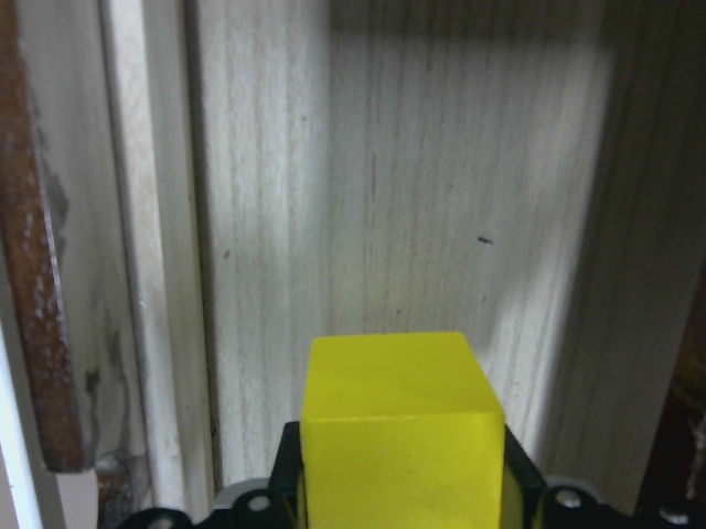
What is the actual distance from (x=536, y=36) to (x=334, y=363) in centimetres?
11.6

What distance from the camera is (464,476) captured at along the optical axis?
127 mm

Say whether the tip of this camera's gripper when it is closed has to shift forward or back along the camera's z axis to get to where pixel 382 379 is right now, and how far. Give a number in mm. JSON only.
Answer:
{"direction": "back", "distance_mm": 21}

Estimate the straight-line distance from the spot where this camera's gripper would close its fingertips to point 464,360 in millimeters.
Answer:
39

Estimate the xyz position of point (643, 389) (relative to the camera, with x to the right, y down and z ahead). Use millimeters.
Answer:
(113, 48, 200)

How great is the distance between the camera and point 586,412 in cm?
20.1

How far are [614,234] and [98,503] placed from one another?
0.589 feet

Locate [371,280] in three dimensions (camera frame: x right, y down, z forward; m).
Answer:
(0.005, 0.005, 0.175)

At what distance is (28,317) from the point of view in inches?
3.81

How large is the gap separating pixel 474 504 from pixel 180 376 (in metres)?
0.09

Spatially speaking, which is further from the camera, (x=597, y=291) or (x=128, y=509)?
(x=597, y=291)

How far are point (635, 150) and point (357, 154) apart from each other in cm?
9.3

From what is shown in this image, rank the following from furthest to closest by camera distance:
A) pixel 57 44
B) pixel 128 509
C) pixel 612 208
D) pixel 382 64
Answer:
pixel 612 208
pixel 382 64
pixel 128 509
pixel 57 44

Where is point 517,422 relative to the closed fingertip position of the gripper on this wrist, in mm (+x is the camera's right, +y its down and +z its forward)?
(51, 3, 39)

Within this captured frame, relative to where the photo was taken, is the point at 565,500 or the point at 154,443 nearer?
the point at 565,500

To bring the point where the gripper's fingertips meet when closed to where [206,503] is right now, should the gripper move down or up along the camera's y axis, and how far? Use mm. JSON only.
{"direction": "down", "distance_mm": 26}

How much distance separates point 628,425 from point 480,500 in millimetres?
109

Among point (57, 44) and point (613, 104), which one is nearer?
point (57, 44)

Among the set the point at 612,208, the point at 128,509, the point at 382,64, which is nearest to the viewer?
the point at 128,509

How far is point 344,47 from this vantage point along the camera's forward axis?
0.15 m

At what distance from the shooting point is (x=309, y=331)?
17.9 cm

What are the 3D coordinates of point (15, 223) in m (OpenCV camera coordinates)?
(-0.061, -0.008, 0.091)

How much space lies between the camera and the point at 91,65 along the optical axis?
10.5 centimetres

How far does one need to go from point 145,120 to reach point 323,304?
0.08 m

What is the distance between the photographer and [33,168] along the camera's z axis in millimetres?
89

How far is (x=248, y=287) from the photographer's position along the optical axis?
0.17m

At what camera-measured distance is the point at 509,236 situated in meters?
0.17
